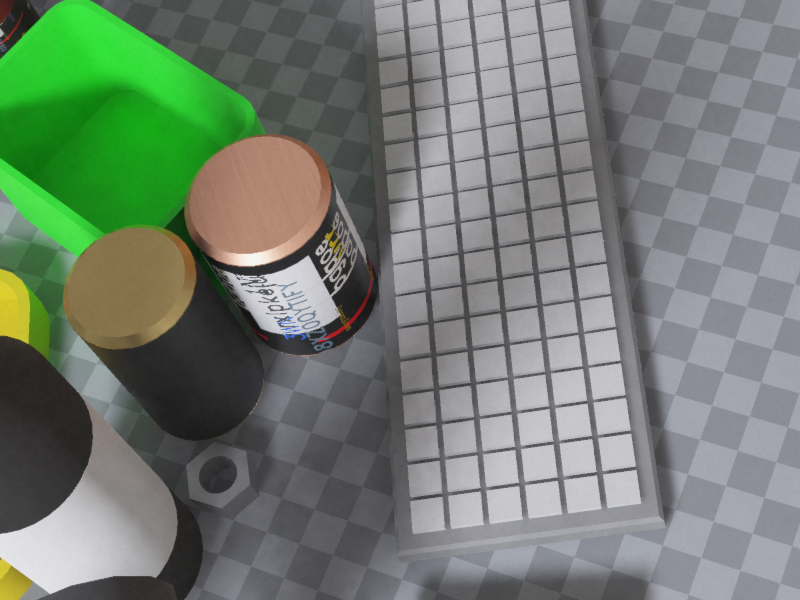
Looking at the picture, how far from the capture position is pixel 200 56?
961mm

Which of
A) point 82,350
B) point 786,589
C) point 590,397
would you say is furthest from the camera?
point 82,350

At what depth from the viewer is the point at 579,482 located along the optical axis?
0.77 metres

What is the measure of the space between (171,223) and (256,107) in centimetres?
15.2

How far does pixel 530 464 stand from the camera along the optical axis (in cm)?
78.0

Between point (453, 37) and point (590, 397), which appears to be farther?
point (453, 37)

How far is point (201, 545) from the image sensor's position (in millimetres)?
813

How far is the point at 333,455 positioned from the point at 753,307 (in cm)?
22.7

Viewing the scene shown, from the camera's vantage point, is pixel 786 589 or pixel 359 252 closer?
pixel 786 589

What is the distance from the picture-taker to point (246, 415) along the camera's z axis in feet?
2.75

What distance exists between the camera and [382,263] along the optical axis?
0.85 metres

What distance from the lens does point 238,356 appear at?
0.81 m

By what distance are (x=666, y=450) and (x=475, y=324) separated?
11.6 cm

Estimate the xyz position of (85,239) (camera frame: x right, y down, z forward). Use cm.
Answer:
(-16.5, -3.2, 83.9)

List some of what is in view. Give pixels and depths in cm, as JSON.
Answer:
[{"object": "nut", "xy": [211, 466], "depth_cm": 82.5}, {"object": "keyboard", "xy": [501, 281], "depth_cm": 83.3}]

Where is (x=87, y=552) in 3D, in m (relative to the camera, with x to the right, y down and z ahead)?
(-0.139, 0.112, 0.712)

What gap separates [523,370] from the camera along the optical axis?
0.80 m

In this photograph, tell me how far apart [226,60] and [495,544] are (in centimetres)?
35.3
